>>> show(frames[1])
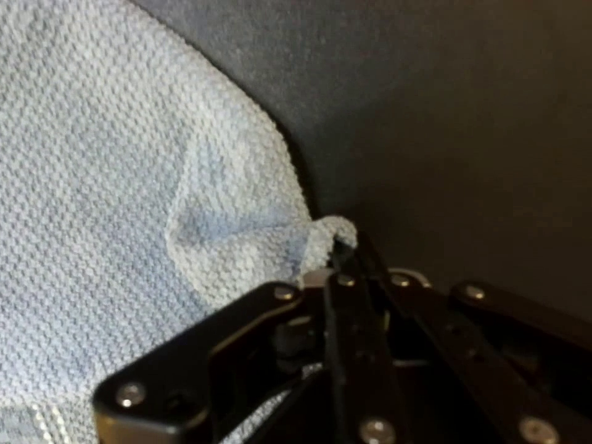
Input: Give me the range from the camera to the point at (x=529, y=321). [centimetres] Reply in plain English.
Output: The camera is 11.2 cm from the point at (x=529, y=321).
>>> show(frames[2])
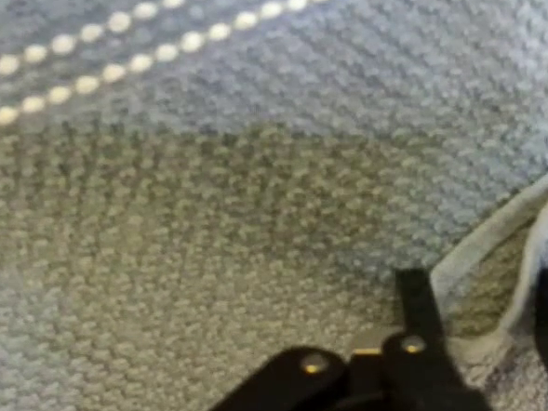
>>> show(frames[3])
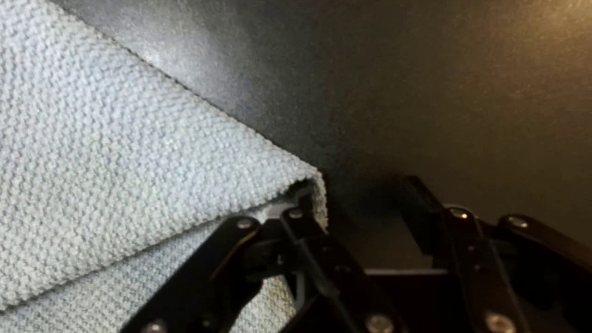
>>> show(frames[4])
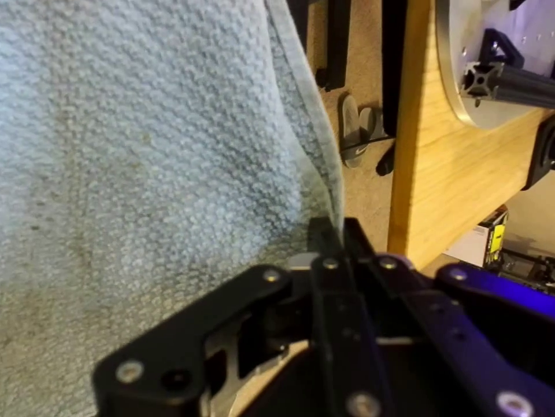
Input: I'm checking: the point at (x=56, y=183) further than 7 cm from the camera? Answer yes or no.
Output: Yes.
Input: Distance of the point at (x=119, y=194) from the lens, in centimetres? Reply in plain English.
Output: Somewhere near 14.8 cm.
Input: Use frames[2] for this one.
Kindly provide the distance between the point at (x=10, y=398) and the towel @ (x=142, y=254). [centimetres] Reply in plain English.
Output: Best guess: 4.7 cm.
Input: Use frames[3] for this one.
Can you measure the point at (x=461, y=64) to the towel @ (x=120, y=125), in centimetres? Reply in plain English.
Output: approx 16.7 cm
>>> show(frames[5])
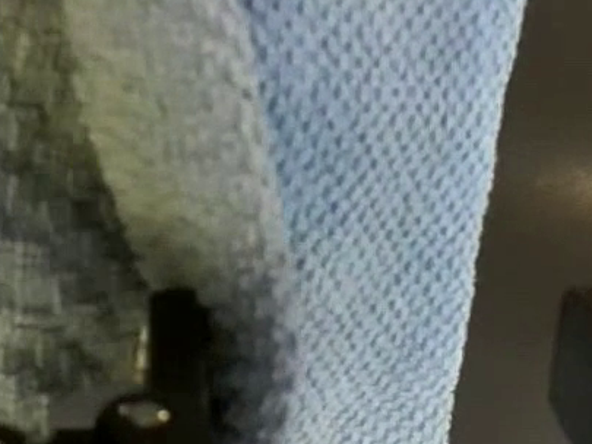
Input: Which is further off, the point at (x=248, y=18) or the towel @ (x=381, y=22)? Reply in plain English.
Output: The towel @ (x=381, y=22) is the more distant one.
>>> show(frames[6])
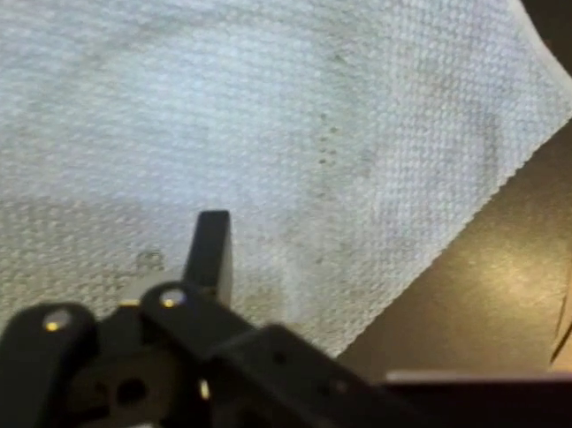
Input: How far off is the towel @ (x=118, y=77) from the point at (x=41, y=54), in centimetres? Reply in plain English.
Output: Roughly 2.6 cm.
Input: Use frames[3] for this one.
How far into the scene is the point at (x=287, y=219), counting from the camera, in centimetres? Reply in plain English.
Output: Roughly 12.3 cm from the viewpoint.
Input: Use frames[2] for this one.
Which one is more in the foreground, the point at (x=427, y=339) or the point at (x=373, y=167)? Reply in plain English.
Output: The point at (x=427, y=339) is closest.
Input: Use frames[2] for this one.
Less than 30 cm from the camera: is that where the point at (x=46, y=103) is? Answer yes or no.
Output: Yes.
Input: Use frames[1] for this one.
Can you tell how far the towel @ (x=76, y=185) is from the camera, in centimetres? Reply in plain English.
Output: The towel @ (x=76, y=185) sits about 18.2 cm away.
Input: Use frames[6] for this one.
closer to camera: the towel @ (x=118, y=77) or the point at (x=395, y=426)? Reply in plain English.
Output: Closer: the point at (x=395, y=426)
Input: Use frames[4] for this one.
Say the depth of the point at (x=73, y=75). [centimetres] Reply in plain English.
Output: The depth is 13.3 cm.
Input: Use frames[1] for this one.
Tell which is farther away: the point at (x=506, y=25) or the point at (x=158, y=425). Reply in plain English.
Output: It would be the point at (x=506, y=25).
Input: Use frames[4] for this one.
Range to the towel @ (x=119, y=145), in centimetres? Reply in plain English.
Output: I'd estimate 14.4 cm.
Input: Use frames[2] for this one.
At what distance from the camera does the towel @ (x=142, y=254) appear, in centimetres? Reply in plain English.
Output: It's roughly 15.5 cm from the lens.
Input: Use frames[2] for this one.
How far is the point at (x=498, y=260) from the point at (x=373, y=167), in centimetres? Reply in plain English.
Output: Best guess: 4.0 cm.
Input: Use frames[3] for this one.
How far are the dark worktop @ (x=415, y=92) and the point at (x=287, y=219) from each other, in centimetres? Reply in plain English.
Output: Around 9.9 cm.
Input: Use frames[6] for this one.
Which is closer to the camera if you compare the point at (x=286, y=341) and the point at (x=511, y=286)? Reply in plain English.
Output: The point at (x=286, y=341), I think.
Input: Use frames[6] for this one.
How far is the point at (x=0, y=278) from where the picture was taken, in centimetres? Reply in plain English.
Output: Its depth is about 23.4 cm.
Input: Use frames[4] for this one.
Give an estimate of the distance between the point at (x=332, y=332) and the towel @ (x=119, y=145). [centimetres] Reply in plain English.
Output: About 9.7 cm, straight-line.
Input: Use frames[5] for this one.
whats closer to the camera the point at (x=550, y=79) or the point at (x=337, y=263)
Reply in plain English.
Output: The point at (x=337, y=263) sits closer.
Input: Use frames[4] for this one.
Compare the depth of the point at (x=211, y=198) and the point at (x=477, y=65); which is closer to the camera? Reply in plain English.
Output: The point at (x=211, y=198) is nearer.
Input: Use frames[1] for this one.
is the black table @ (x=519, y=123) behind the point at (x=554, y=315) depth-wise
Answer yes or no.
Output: Yes.
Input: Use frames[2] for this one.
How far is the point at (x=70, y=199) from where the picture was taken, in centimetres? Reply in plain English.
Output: That's 15.1 cm.
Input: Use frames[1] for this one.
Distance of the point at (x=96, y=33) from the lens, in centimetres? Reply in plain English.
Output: It's about 17.8 cm away.
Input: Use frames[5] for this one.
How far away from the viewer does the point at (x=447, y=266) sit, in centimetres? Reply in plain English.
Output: Maybe 26.3 cm.
